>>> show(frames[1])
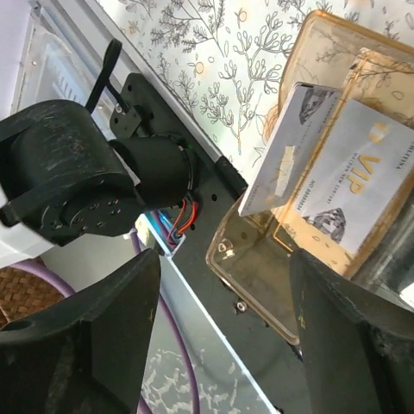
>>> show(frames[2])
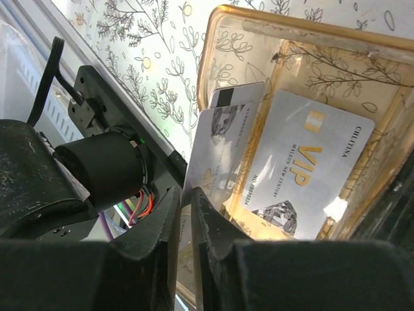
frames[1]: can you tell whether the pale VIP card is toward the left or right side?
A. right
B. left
A
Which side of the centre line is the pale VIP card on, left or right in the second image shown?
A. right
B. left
A
